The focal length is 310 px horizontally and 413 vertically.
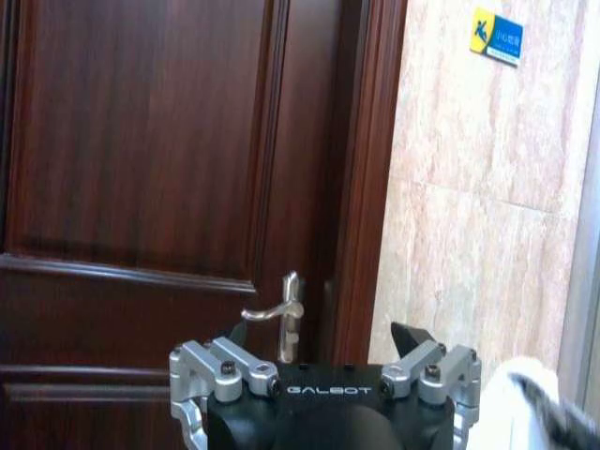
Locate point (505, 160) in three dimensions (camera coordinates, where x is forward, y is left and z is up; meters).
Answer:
(0.620, -0.408, 0.096)

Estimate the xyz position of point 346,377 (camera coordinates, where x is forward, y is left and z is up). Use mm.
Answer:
(129, -17, -49)

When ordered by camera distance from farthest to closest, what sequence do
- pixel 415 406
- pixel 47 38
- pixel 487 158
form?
1. pixel 487 158
2. pixel 47 38
3. pixel 415 406

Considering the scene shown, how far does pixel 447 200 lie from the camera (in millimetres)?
588

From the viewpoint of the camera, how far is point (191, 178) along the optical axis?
0.558 metres

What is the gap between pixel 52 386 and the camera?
512 millimetres

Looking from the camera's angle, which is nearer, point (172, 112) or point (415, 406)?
point (415, 406)

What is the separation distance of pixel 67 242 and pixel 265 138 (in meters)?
0.365

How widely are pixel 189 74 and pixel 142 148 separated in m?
0.129

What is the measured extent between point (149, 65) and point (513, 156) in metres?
0.713

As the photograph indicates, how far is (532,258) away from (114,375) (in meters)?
0.840

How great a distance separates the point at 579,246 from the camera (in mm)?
669

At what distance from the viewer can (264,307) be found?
0.601 meters

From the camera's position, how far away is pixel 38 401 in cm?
50.9

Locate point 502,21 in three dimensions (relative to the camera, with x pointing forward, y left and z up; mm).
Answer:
(604, -389, 301)

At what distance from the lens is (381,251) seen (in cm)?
53.5

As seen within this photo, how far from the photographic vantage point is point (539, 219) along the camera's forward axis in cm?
64.8

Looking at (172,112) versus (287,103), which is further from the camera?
(287,103)

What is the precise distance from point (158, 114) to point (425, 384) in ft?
1.816

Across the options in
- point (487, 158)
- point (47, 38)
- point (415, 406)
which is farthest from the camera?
point (487, 158)

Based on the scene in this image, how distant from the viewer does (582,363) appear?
2.113ft

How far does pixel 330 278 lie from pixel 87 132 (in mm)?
459

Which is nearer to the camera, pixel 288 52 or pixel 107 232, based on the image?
pixel 107 232
